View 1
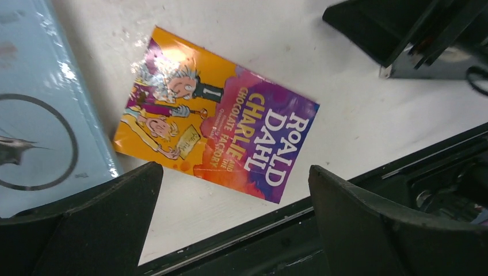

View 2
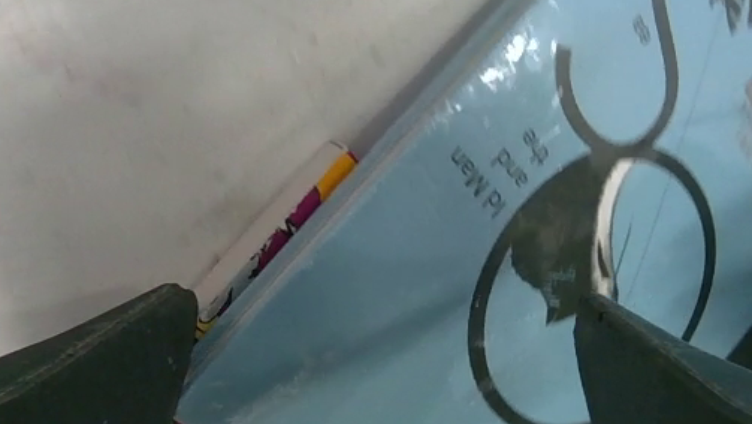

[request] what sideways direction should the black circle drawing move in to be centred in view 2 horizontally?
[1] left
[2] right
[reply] 1
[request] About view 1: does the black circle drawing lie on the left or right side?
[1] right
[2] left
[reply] 2
